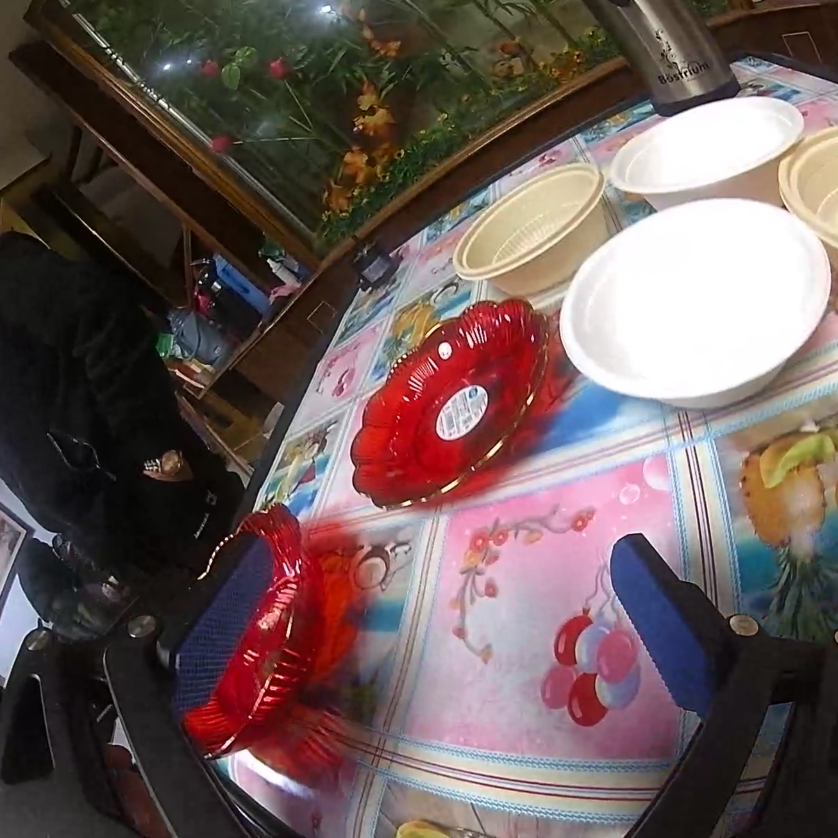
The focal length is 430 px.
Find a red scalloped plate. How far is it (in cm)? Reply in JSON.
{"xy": [456, 397], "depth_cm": 30.6}
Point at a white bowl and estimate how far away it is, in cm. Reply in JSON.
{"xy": [696, 303], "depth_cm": 20.3}
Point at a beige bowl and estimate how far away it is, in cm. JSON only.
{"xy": [503, 237], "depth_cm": 37.5}
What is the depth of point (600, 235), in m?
0.284
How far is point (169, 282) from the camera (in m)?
1.982
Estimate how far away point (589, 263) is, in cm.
21.0
